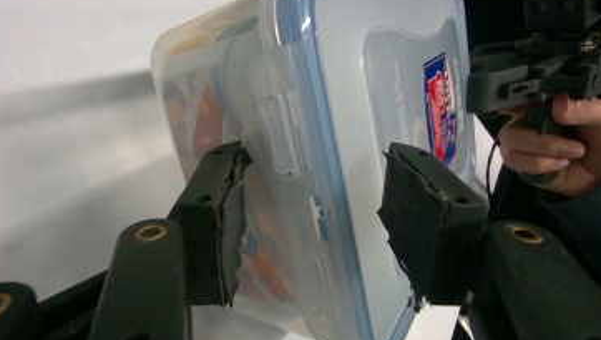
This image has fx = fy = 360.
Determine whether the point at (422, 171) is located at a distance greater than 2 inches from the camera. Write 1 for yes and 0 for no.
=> 1
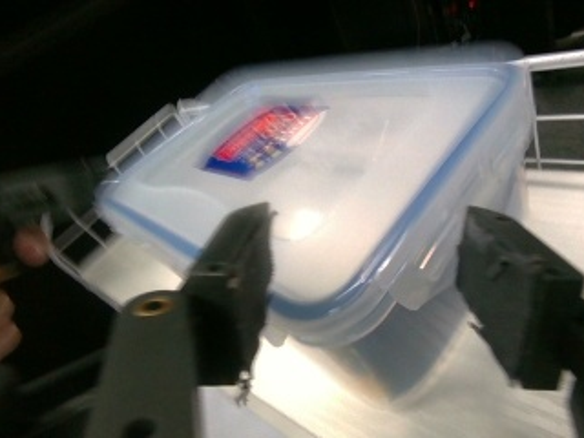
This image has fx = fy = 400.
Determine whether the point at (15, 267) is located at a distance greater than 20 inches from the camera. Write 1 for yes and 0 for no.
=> 0
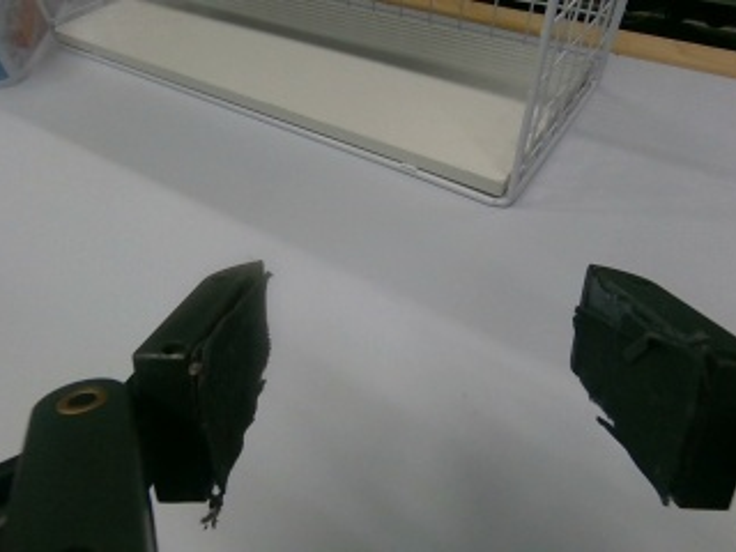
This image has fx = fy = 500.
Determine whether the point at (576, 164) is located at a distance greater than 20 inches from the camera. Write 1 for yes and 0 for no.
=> 0
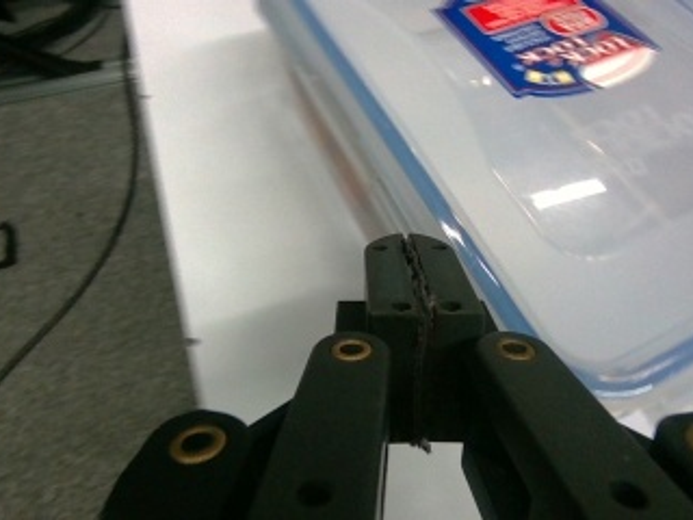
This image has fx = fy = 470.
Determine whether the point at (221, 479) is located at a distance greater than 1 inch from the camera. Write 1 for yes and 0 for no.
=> 1
